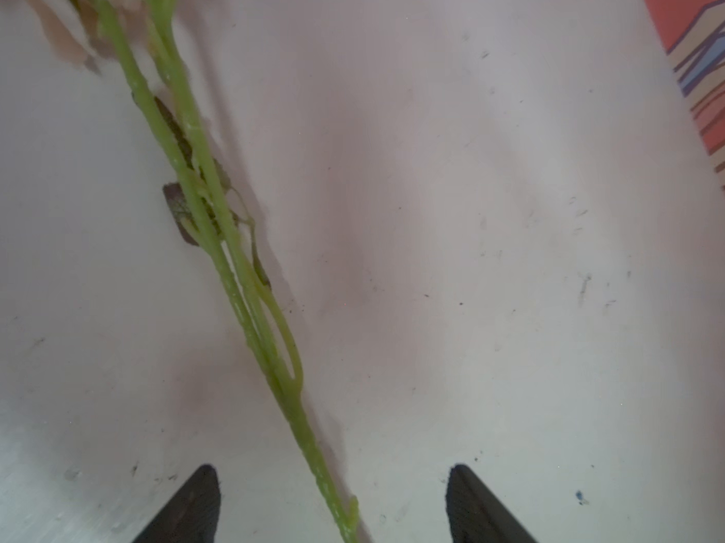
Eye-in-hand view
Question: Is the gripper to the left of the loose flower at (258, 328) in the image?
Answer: No

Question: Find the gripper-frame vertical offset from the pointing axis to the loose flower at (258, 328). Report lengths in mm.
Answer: up by 23

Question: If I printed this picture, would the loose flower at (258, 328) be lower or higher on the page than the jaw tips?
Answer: Higher

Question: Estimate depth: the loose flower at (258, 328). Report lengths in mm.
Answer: 120

